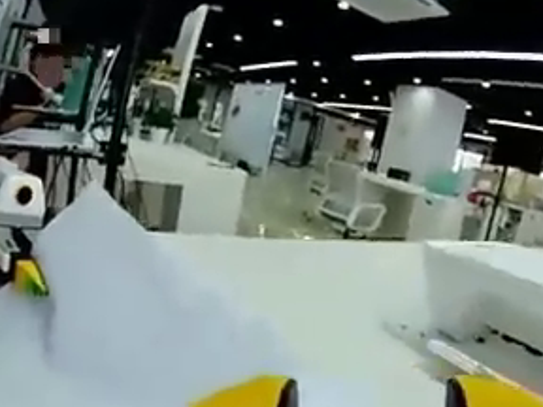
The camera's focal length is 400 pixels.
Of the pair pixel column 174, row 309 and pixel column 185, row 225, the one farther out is pixel column 185, row 225.
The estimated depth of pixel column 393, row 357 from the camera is 0.48 m.
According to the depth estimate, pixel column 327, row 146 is 5.05 m from the camera.
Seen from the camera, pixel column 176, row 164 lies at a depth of 2.28 m.
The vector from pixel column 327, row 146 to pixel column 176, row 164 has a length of 3.09 m.
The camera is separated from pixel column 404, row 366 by 0.46 m.
